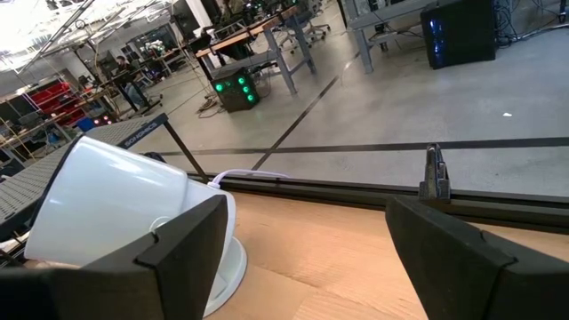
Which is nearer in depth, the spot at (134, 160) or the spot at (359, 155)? the spot at (134, 160)
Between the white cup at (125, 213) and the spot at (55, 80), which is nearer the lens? the white cup at (125, 213)
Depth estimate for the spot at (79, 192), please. roughly 21 centimetres
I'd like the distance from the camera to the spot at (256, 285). roughly 29 centimetres
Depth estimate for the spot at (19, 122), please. roughly 377 centimetres
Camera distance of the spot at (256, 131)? roughly 275 centimetres
